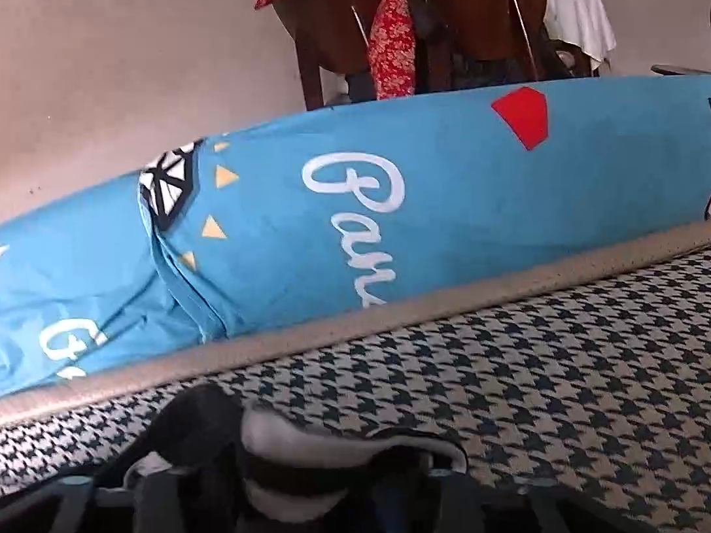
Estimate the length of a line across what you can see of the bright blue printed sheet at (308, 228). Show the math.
True span ≈ 18.2 cm
Endpoints: (282, 119), (329, 315)
Apparent span = √((329 − 282)² + (315 − 119)²) = 202 px
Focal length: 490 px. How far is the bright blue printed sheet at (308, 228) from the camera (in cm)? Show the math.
Depth = focal length × true span ÷ apparent span = 490 × 18.2 ÷ 202 = 44.1 cm
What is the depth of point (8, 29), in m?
0.77
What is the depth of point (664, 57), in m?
1.80
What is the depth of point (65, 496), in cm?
7.8
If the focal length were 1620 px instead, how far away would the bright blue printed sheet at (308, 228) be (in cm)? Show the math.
Depth = focal length × true span ÷ apparent span = 1620 × 18.2 ÷ 202 = 146.0 cm
